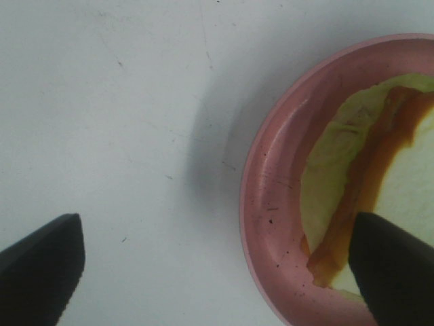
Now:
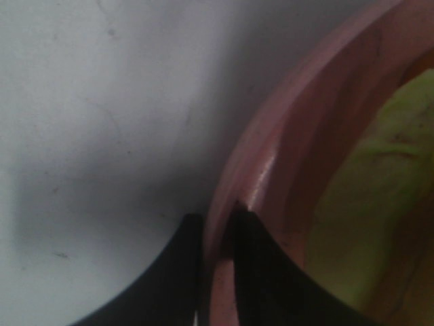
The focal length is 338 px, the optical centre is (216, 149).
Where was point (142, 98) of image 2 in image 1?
[225, 97]
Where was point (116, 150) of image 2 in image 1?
[209, 121]
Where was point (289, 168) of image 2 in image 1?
[295, 136]
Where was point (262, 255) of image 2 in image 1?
on the gripper
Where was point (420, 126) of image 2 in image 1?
[360, 117]
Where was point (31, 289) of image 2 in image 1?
[156, 192]
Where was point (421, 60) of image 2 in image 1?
[362, 87]
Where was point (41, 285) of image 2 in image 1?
[161, 190]
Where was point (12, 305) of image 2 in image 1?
[144, 199]
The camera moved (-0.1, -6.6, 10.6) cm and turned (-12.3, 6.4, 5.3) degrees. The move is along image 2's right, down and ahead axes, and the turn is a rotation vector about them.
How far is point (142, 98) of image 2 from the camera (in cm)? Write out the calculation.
In image 1: (225, 97)
Lens distortion: small
Corrected for the turn = (225, 97) rotated by (12.3, -6.4, -5.3) degrees = (178, 20)
Parallax in y = 20 − 98 = -78 px
Pixels from centre = 20 − 149 = -129 px
Depth = (focal length × move down − pixels from centre × move ahead) ÷ parallax = (338 × (-6.6) − (-129) × 10.6) ÷ (-78) = (-2230.8 − (-1367.4)) ÷ (-78) = -863.4 ÷ (-78) = 11.1 cm
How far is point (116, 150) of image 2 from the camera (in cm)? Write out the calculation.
In image 1: (209, 121)
Lens distortion: small
Corrected for the turn = (209, 121) rotated by (12.3, -6.4, -5.3) degrees = (164, 47)
Parallax in y = 47 − 150 = -103 px
Pixels from centre = 47 − 149 = -102 px
Depth = (focal length × move down − pixels from centre × move ahead) ÷ parallax = (338 × (-6.6) − (-102) × 10.6) ÷ (-103) = (-2230.8 − (-1081.2)) ÷ (-103) = -1149.6 ÷ (-103) = 11.2 cm
